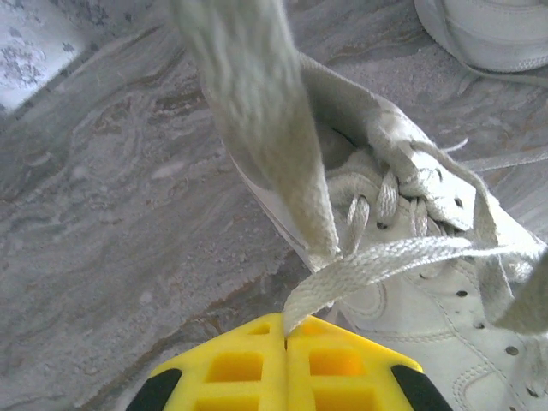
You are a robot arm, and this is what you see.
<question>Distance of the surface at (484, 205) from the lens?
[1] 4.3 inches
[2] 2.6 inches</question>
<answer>[1]</answer>
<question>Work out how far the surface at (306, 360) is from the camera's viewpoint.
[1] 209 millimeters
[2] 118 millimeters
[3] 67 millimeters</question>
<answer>[3]</answer>
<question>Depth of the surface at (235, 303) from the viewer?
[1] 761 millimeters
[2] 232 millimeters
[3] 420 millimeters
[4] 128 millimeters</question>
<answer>[2]</answer>
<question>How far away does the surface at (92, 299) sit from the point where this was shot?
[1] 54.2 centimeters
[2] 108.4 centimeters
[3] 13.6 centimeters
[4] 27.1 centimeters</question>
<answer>[4]</answer>
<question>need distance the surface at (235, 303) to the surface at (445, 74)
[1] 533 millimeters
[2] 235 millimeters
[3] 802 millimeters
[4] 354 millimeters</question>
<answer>[2]</answer>
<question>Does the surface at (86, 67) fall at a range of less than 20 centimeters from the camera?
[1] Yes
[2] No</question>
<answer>[2]</answer>
